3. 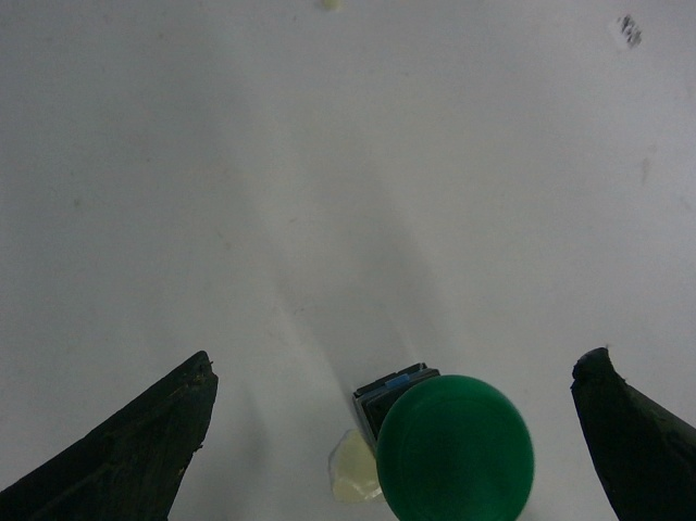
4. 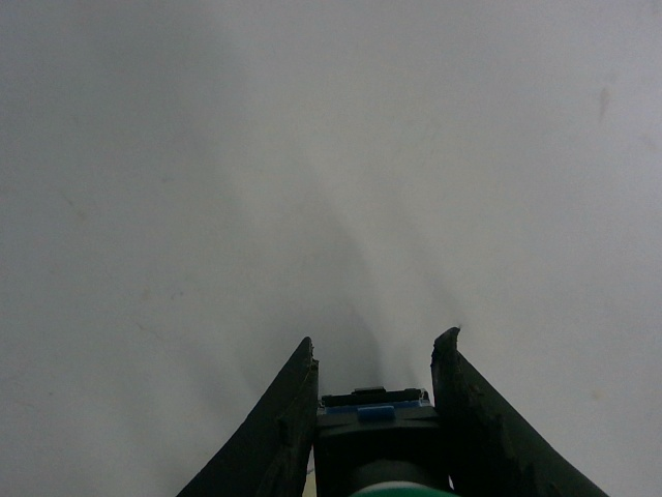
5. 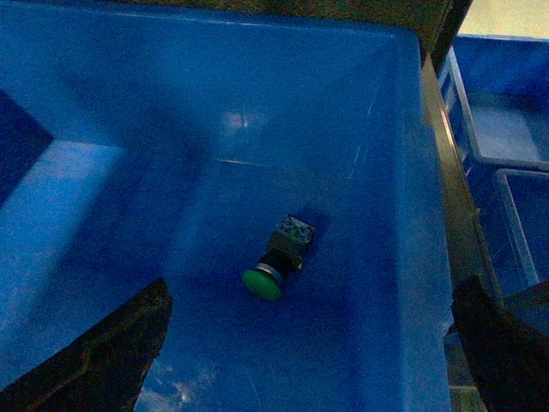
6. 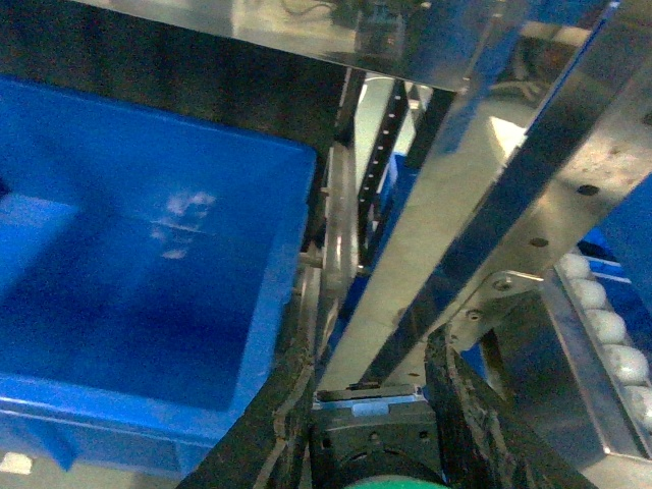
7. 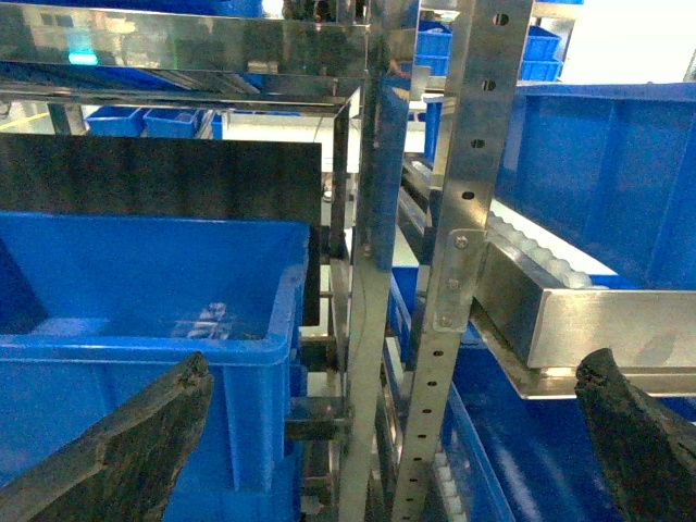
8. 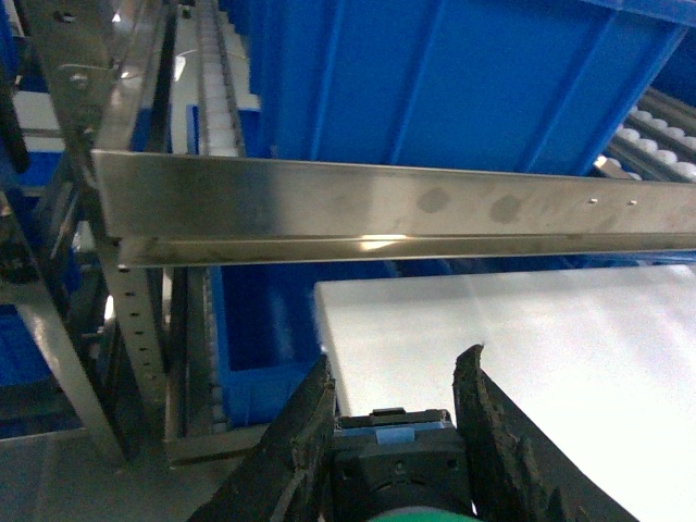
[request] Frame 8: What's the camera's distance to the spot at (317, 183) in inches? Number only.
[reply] 12.5
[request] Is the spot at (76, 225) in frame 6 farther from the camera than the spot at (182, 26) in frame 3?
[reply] yes
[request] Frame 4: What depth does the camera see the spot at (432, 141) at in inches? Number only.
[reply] 4.9
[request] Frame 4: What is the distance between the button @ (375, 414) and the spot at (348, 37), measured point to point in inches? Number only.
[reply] 4.2
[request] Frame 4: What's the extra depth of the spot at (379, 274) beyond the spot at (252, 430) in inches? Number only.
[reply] 2.2
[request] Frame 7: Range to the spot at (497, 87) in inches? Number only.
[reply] 14.4
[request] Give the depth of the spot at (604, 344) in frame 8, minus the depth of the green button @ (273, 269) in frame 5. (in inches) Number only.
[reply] 8.5
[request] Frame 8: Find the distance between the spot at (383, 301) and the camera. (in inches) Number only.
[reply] 18.6
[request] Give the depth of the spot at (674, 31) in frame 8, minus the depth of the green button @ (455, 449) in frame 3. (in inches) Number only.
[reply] 8.8
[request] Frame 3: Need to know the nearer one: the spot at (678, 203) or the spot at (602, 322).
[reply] spot at (602, 322)
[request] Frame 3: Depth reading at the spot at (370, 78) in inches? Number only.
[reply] 8.4
